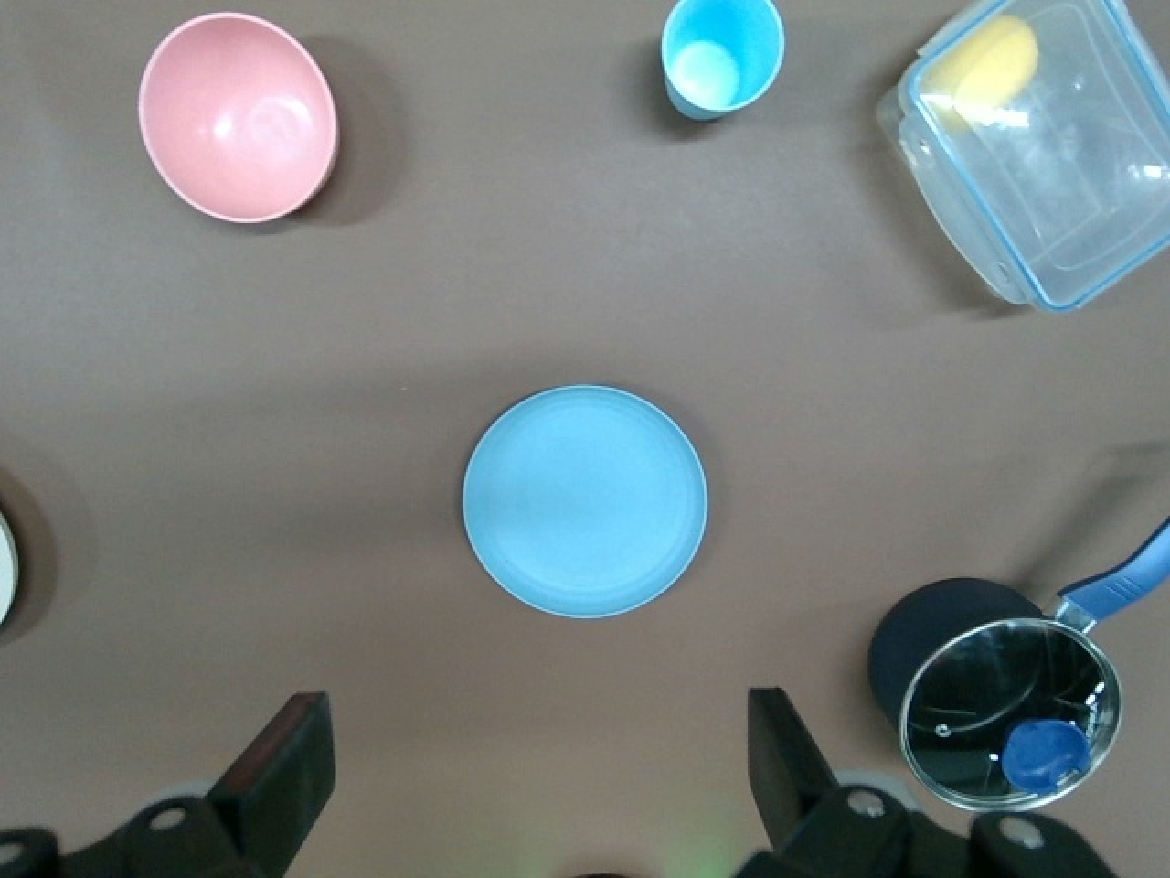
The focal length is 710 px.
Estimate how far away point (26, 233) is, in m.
0.57
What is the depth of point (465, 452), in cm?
60.5
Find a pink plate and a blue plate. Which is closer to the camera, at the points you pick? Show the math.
Pink plate: at (238, 114), depth ≈ 53.7 cm
Blue plate: at (582, 485), depth ≈ 60.6 cm
Compare the depths: 53.7 < 60.6
Answer: pink plate
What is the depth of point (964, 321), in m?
0.57
